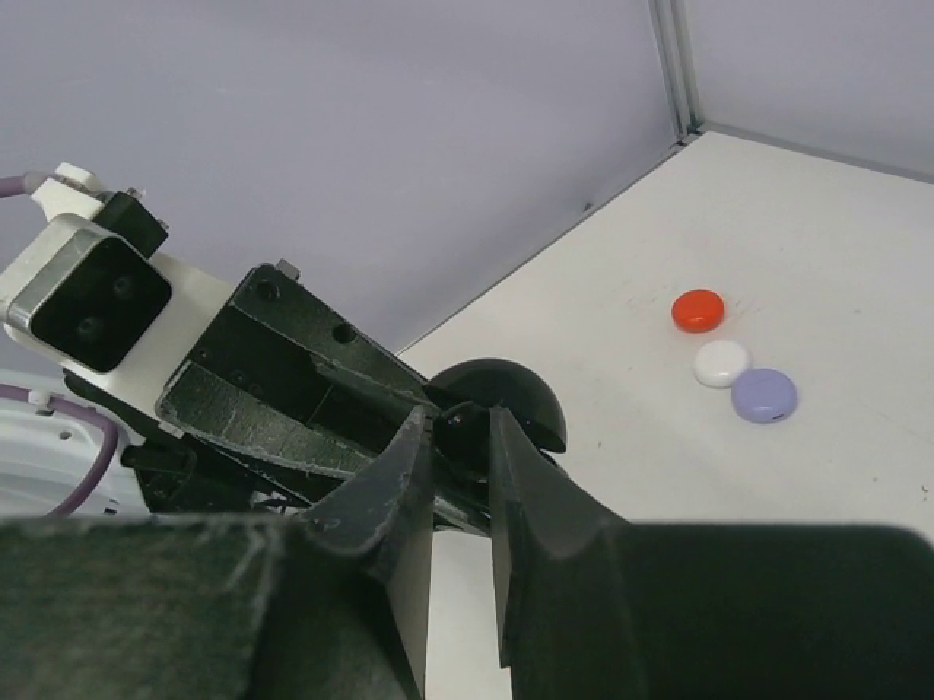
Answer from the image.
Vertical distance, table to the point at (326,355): 0.328 meters.
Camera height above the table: 0.440 meters.
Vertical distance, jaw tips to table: 0.332 meters.
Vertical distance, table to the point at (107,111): 0.380 meters.
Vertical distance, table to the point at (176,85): 0.367 meters.
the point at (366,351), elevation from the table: 0.323 meters.
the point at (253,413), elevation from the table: 0.330 meters.
